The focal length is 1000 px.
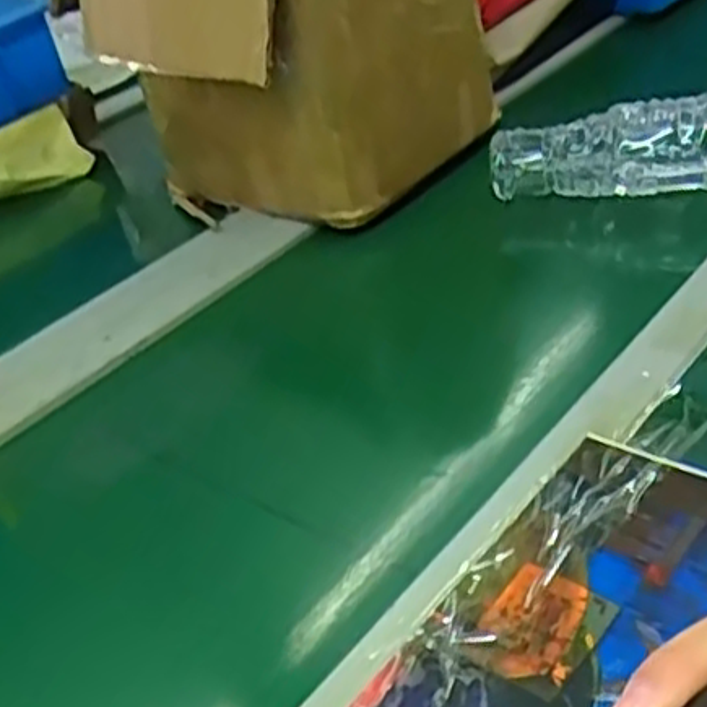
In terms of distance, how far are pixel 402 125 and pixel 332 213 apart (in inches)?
3.61

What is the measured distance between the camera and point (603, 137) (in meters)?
0.74

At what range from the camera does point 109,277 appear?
1.06 metres

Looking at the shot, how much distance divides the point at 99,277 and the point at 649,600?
0.75m

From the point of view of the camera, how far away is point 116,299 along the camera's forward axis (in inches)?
30.47

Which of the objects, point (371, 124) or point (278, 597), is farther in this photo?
point (278, 597)

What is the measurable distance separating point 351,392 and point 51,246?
0.32 metres

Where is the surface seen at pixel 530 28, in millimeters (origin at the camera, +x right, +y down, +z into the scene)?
(177, -325, 990)

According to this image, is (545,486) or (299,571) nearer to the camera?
(545,486)

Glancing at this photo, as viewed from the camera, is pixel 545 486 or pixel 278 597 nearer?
pixel 545 486

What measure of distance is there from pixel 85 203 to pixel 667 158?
1.834ft

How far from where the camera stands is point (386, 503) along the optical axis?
0.98 m

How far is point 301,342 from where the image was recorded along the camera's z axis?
2.866 feet

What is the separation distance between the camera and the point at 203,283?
0.78m

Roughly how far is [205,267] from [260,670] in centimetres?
39.9

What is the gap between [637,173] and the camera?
70.7cm

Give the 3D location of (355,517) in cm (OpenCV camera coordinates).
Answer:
(0.3, 15.8, 96.8)

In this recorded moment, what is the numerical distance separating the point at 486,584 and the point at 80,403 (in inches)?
14.13

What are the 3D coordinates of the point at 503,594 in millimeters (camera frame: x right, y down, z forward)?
(69, 111, 452)

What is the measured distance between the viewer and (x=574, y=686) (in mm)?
403

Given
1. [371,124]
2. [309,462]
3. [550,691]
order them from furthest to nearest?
[309,462] > [371,124] > [550,691]

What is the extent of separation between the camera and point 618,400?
1.812 ft

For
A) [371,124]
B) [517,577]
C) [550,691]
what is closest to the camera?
[550,691]
